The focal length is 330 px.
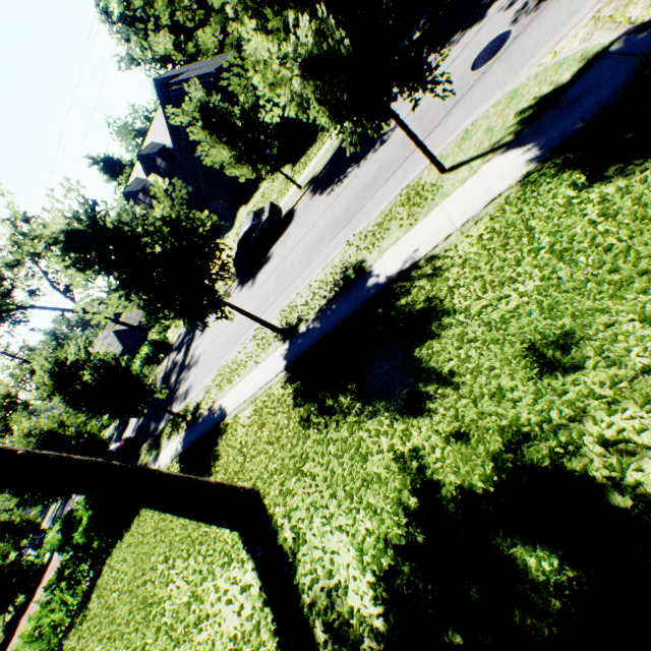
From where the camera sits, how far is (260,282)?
1677cm

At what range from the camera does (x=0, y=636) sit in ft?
91.1

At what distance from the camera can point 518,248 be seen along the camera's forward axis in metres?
4.84

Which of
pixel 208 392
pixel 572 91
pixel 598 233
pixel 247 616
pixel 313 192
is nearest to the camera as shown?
pixel 598 233

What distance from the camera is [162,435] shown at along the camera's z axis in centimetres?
1775

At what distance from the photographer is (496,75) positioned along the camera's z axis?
26.1 ft

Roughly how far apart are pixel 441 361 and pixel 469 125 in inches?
246

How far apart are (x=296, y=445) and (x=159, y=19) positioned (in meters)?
74.9

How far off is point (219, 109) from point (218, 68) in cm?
1346

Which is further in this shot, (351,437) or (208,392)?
(208,392)

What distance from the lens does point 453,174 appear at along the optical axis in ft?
24.1

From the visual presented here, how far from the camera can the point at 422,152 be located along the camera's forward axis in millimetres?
7285

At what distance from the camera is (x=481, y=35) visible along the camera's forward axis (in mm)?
9672

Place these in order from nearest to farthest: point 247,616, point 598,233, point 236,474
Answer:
point 598,233 < point 247,616 < point 236,474

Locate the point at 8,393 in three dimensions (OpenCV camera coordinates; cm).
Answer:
(-3699, 790, 3800)

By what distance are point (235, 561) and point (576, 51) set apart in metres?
11.6

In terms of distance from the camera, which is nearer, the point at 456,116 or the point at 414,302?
the point at 414,302

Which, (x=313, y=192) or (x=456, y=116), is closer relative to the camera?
(x=456, y=116)

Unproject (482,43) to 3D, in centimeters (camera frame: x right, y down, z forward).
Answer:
(453, -813, 938)

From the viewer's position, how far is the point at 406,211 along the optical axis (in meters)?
8.19

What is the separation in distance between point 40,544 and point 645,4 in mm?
59236

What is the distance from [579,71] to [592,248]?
13.7ft

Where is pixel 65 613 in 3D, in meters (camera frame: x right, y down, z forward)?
(-10.90, 12.10, 13.66)
